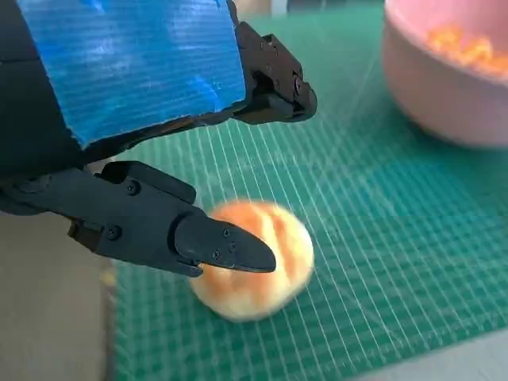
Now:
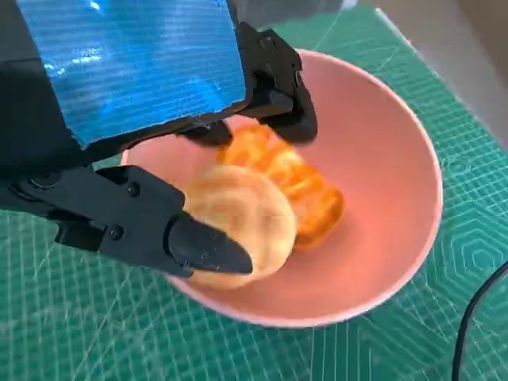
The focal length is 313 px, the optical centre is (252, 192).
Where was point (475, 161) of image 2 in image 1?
out of view
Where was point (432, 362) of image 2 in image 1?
out of view
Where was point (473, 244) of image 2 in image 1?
out of view
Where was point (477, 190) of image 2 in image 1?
out of view
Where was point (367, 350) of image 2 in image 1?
out of view
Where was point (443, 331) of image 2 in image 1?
out of view
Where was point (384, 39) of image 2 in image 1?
out of view
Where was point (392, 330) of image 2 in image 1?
out of view
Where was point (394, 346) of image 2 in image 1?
out of view
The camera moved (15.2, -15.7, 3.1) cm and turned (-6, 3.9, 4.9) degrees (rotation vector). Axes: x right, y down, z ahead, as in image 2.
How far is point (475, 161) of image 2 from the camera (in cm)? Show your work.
Same point in image 1: out of view, so can't triangulate
Depth by eye: about 32.4 cm
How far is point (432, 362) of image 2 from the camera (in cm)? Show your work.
Same point in image 1: out of view, so can't triangulate
Depth by eye: about 23.1 cm
